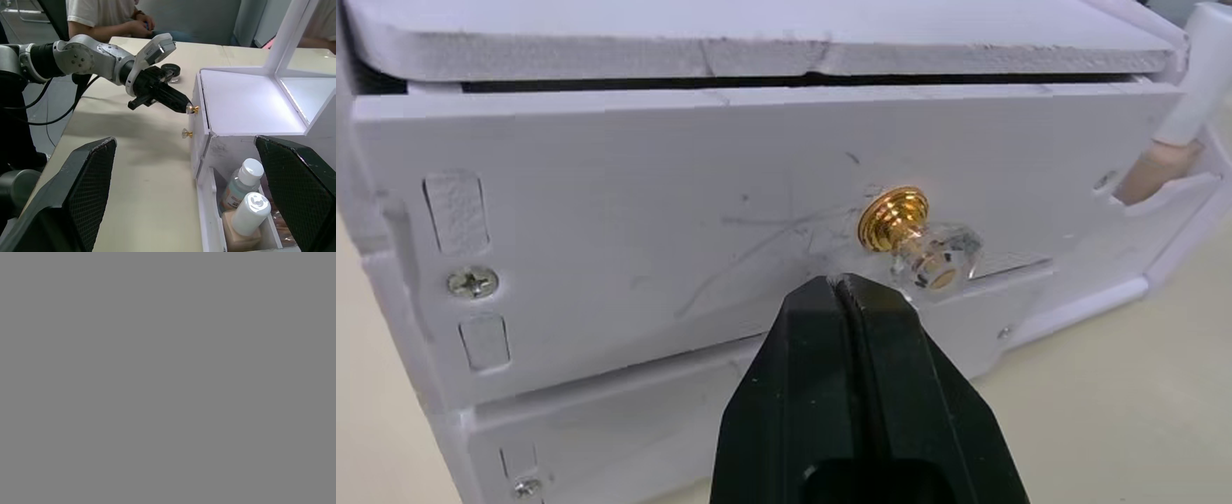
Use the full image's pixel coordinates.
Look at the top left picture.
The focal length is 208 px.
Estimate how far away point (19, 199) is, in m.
0.405
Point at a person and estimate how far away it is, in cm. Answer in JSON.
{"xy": [113, 16], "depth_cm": 96.8}
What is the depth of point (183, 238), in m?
0.255
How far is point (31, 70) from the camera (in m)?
0.348
